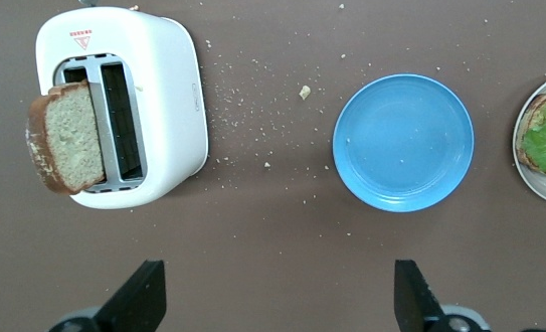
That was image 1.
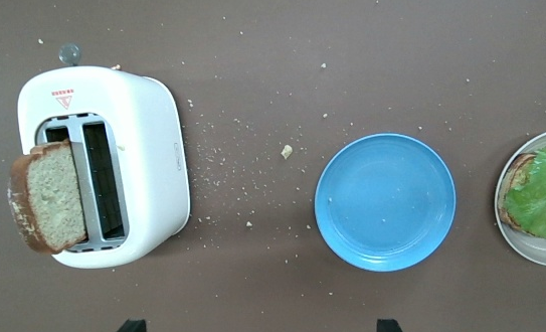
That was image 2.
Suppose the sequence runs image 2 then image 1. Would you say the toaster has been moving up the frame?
yes

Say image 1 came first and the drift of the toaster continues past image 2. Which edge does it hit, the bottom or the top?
the bottom

